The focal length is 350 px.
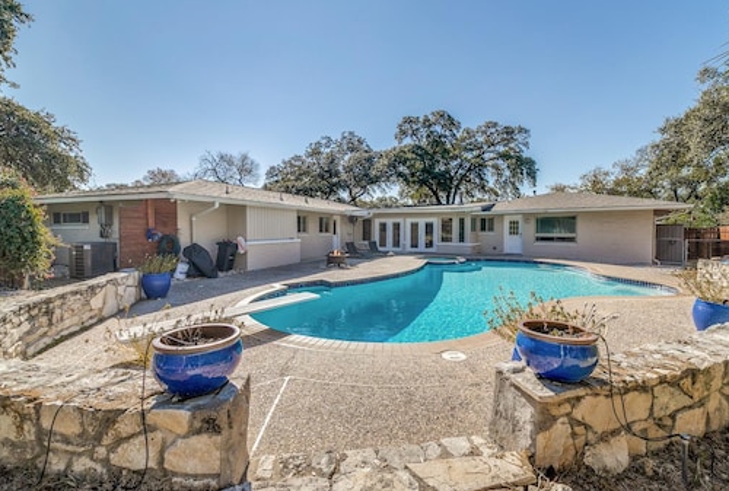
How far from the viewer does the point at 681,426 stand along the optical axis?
2443 mm

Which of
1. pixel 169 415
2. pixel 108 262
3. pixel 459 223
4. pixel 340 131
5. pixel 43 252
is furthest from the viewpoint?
pixel 340 131

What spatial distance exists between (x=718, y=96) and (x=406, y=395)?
2024cm

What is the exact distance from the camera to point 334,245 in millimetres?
18596

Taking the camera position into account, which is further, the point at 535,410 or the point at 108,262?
the point at 108,262

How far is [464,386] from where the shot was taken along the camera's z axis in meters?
3.77

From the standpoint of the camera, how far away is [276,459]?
229cm

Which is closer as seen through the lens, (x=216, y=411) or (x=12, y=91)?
(x=216, y=411)

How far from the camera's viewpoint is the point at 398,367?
14.1 feet

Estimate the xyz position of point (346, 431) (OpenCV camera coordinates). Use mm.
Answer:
(-149, 1579, 2951)

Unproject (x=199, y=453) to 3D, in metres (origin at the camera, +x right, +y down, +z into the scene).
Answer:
(-0.91, 1.15, 1.93)

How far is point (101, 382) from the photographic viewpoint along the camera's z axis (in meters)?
2.31

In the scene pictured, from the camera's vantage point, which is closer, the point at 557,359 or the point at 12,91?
the point at 557,359

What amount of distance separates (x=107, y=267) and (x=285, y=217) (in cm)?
589

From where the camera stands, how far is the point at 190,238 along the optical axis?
35.3 ft

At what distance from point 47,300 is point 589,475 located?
659 cm

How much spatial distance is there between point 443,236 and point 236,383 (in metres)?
18.7

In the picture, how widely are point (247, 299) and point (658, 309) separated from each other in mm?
8570

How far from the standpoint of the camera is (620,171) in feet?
96.9

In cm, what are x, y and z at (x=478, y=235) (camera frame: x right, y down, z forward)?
(660, -62, 1967)

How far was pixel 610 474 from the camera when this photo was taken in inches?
86.8

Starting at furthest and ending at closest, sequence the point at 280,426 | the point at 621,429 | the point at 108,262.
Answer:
the point at 108,262 > the point at 280,426 > the point at 621,429

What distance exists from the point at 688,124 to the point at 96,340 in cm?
2509
